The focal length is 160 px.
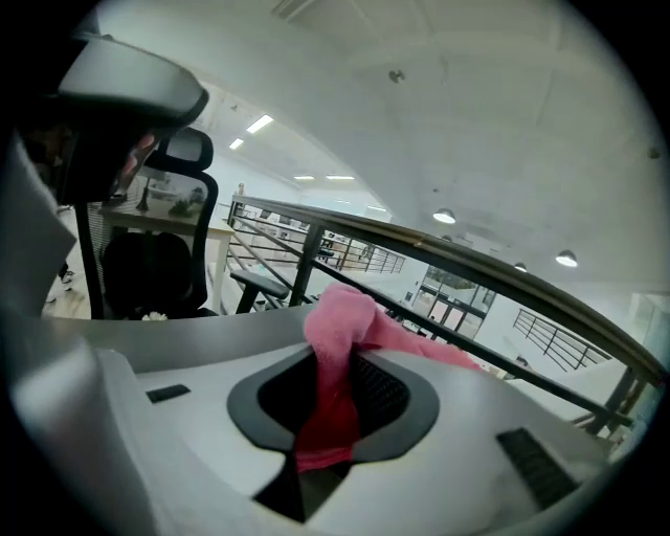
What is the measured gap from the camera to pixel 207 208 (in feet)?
1.661

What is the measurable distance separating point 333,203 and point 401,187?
10.069 ft

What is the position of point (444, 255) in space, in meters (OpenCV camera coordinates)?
(0.290, -0.024, 0.375)

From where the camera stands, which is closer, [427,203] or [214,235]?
[214,235]

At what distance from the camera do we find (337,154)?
2315mm

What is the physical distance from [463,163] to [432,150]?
73.9 centimetres

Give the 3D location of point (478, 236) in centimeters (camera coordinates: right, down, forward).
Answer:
(495.5, -99.7, 432.5)

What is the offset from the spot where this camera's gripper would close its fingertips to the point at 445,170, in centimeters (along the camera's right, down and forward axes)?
(264.1, -233.9, 290.8)

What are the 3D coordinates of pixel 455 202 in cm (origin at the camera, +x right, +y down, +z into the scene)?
(364.8, -189.8, 394.6)

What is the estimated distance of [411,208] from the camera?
5.162 meters

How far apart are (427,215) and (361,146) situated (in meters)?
4.453

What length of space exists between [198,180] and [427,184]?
5.130 m

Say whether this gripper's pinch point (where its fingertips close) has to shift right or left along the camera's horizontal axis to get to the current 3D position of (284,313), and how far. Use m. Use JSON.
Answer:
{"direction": "left", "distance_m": 0.099}

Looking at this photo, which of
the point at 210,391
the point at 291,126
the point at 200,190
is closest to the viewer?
the point at 210,391

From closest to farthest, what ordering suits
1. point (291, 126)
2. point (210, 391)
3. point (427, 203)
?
point (210, 391) < point (291, 126) < point (427, 203)

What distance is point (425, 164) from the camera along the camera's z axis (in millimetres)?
3214

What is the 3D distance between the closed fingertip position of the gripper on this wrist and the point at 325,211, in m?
0.619

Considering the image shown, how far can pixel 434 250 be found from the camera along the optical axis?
15.32 inches

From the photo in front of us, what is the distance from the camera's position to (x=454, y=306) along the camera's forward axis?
5736 millimetres

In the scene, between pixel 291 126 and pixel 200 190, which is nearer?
pixel 200 190

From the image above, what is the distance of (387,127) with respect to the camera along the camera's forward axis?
99.48 inches

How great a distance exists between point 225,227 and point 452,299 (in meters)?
7.714

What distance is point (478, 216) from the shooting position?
385.2cm

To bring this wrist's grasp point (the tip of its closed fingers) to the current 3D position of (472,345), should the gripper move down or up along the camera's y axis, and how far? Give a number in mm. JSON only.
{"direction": "down", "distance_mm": 170}

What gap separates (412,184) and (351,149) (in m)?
2.905

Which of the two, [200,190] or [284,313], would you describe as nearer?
[284,313]

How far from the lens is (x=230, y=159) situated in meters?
4.523
